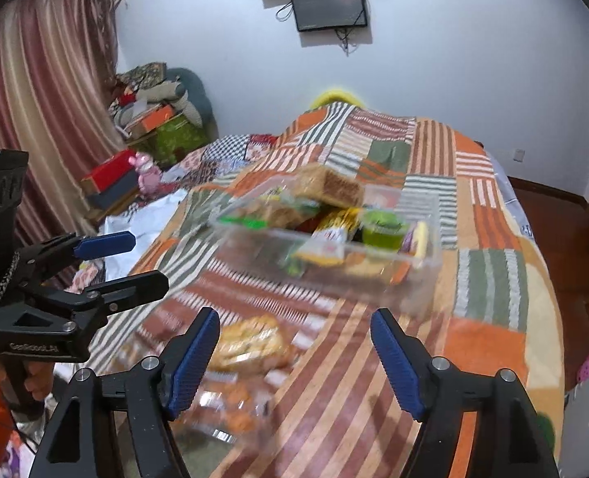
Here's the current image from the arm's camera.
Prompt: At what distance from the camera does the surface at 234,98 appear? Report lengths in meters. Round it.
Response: about 1.54m

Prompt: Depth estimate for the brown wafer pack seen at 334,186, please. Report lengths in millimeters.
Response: about 276mm

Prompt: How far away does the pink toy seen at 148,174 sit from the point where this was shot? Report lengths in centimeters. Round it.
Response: about 99cm

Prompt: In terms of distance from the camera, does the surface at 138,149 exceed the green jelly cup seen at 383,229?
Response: yes

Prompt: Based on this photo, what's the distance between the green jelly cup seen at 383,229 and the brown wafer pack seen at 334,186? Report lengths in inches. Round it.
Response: about 3in

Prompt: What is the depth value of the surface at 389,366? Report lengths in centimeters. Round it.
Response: about 9cm

